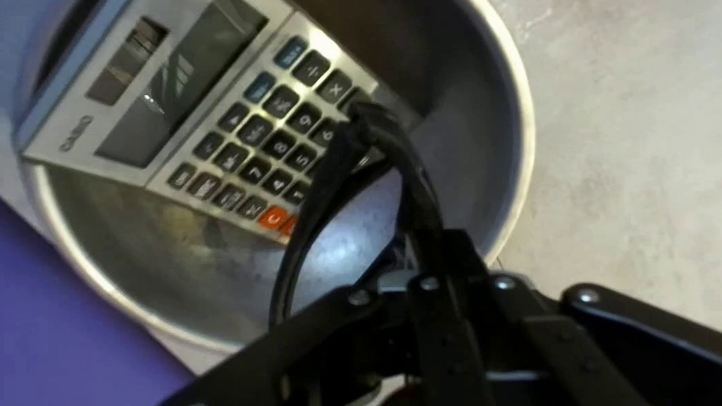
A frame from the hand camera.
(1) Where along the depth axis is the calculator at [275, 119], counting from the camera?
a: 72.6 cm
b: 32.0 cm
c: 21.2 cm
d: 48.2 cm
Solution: c
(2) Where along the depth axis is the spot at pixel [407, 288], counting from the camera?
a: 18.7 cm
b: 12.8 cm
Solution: b
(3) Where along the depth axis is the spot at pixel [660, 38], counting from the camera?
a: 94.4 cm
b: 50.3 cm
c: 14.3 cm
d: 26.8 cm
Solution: d
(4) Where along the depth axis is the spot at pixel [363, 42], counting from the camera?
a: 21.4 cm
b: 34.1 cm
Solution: a
